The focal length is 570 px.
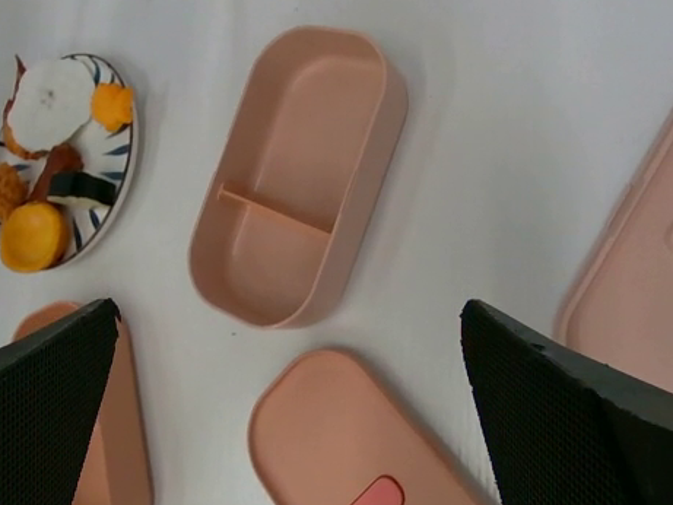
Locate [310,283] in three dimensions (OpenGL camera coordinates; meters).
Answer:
(-0.017, -0.020, -0.371)

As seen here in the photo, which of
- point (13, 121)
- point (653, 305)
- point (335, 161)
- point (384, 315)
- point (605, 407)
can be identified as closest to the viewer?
point (605, 407)

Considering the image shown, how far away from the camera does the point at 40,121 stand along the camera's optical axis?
499 mm

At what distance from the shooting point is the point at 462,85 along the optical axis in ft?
1.139

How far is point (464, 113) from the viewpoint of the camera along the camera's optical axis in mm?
344

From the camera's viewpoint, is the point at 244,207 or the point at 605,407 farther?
the point at 244,207

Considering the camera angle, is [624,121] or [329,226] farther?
[329,226]

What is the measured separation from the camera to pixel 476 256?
329 mm

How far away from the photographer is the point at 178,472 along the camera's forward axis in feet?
1.324

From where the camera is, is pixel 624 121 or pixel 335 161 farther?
pixel 335 161

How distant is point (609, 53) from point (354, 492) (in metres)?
0.282

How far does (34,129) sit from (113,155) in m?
0.093

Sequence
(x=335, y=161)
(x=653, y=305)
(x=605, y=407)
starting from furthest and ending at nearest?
(x=335, y=161) → (x=653, y=305) → (x=605, y=407)

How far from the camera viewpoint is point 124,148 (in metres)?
0.466

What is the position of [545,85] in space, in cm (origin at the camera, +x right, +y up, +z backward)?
(11.7, 9.4, -32.4)

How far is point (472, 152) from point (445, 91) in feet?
0.144

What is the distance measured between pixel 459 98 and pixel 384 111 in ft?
0.167

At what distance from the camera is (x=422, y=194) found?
0.349m

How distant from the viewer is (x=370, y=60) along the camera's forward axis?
0.364 meters

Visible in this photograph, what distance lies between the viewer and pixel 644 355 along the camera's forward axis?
11.13 inches

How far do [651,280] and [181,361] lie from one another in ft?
0.997

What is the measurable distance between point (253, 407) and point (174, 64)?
28.6 cm

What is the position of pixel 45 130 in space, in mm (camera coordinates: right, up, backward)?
(-264, 110, -496)
